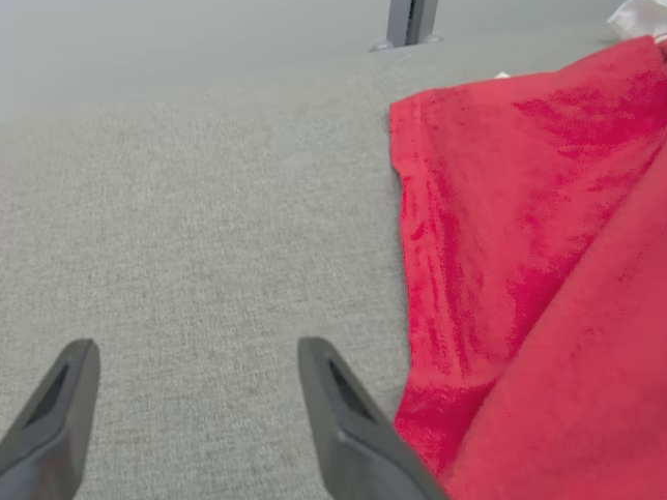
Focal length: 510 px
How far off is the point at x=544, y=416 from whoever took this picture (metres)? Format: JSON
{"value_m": 0.169}

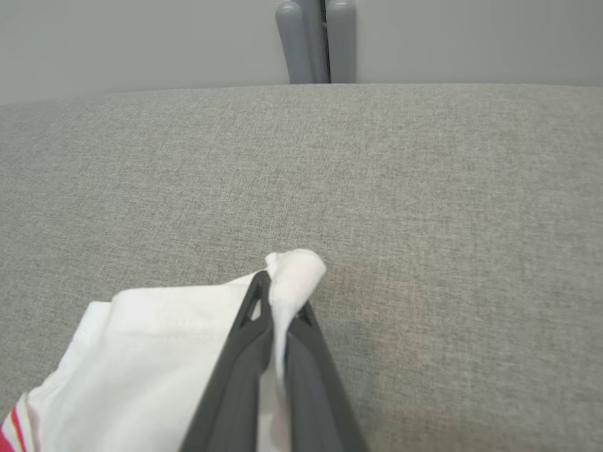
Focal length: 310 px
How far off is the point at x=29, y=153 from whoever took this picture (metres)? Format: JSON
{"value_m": 0.234}

